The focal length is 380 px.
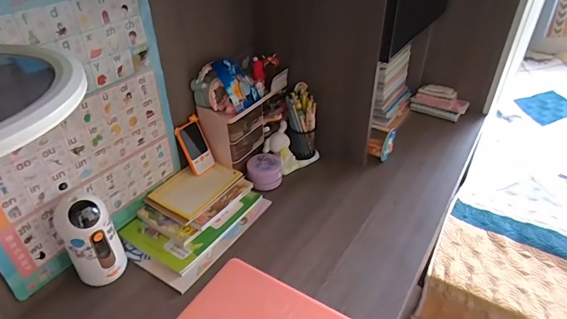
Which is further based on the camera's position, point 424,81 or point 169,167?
point 424,81

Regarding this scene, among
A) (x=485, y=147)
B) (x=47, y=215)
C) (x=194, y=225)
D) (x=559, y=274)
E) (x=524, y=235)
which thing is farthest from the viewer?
(x=485, y=147)

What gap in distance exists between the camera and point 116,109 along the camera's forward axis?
686mm

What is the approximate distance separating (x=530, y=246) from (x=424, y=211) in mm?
496

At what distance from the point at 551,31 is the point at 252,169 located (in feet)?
6.184

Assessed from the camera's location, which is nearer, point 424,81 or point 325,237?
point 325,237

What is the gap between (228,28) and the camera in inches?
35.66

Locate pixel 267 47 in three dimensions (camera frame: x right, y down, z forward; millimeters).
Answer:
(-39, -272, 931)

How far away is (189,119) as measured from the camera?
0.855 metres

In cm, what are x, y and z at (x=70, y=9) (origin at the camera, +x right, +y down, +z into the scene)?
(-31.1, -22.0, 55.9)

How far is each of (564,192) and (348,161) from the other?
75.6 centimetres

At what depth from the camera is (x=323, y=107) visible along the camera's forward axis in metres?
0.942

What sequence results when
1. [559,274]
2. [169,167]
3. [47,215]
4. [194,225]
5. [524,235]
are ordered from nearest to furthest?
[47,215]
[194,225]
[169,167]
[559,274]
[524,235]

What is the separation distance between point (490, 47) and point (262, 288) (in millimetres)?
850

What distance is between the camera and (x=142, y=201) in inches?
31.90

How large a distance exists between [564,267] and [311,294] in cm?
77.4

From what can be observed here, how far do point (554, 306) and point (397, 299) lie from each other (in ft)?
1.832

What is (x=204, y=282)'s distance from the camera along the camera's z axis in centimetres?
71.3

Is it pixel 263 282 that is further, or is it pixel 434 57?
pixel 434 57

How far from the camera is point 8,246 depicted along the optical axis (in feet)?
1.952

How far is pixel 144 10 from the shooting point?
0.661 m

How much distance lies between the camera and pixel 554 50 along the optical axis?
1978mm

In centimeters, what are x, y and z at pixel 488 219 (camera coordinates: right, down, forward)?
(62.6, 18.1, 116.7)
